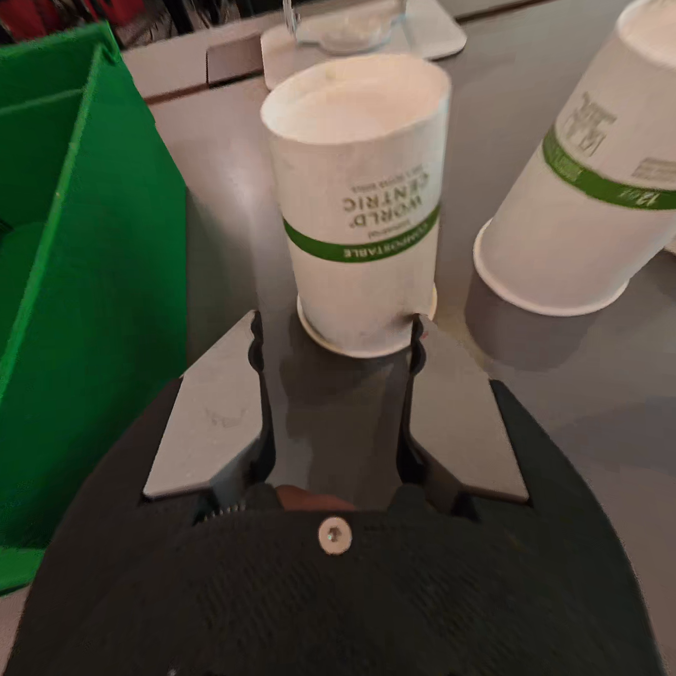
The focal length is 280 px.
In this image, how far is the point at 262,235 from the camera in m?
0.23

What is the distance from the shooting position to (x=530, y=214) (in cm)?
14.2

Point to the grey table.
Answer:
[549,420]

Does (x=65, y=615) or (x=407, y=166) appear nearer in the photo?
(x=65, y=615)

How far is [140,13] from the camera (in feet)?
8.69

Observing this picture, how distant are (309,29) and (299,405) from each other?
0.47 m

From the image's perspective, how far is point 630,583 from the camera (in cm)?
4.8

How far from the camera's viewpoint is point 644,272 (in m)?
0.17

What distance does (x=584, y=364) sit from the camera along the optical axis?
15.6 cm

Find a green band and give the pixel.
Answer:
[361, 252]

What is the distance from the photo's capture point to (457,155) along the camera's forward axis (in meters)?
0.24

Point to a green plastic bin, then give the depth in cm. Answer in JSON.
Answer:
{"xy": [73, 219], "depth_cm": 10.9}

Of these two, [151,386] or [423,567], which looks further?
[151,386]

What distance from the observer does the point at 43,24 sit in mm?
2573

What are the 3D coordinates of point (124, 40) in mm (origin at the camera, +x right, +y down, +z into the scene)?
(-1858, -2595, 2472)

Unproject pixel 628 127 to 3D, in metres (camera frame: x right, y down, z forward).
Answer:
(0.101, -0.073, 0.098)

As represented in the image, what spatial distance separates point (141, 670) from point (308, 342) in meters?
0.15

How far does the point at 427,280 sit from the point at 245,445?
10.9 centimetres

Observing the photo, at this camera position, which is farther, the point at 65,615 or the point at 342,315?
the point at 342,315

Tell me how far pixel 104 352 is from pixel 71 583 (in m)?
0.09
